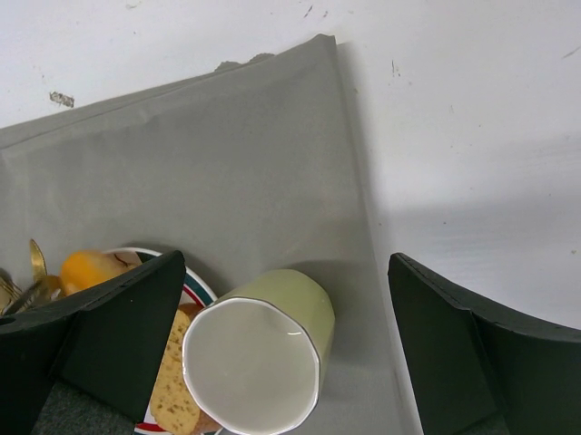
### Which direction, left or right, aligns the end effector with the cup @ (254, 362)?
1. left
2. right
1

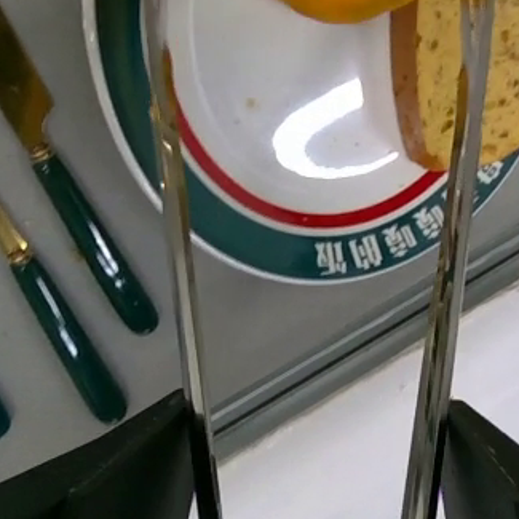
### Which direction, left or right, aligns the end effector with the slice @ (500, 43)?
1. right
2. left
1

